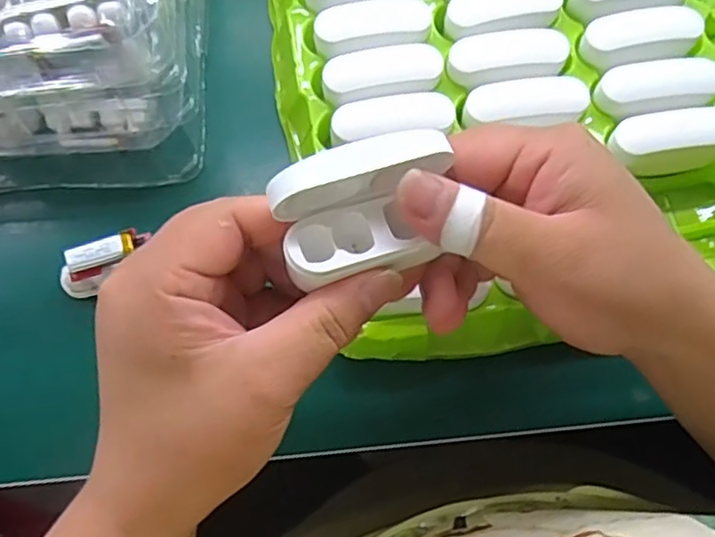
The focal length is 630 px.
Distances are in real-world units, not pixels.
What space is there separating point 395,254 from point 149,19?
0.196 metres

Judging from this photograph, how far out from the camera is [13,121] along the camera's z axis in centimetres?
35.6

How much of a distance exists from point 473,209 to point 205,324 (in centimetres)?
9.5

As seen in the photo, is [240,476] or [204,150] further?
[204,150]

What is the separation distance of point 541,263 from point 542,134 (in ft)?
0.166

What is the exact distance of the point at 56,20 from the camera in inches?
12.04

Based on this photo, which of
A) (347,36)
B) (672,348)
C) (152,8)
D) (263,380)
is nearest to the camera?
(263,380)

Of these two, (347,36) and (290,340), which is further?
(347,36)

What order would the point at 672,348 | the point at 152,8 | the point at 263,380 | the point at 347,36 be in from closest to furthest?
the point at 263,380, the point at 672,348, the point at 152,8, the point at 347,36

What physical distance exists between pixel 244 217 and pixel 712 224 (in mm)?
264

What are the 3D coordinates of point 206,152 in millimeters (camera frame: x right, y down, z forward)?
(-89, -68, 370)

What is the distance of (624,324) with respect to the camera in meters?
0.215

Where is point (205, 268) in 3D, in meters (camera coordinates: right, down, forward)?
(-0.050, 0.000, 0.206)

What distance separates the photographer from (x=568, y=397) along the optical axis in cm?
32.6

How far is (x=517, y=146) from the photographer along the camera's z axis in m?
0.226

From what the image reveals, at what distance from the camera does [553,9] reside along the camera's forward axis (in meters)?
0.352

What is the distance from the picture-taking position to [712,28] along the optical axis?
0.368 m

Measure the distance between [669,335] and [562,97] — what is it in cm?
16.4

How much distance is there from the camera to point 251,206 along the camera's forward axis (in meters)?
0.219

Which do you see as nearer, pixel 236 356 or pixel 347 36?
pixel 236 356

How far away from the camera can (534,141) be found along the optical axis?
0.737ft

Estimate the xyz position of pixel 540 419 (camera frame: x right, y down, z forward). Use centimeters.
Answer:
(9.7, 8.0, 33.2)
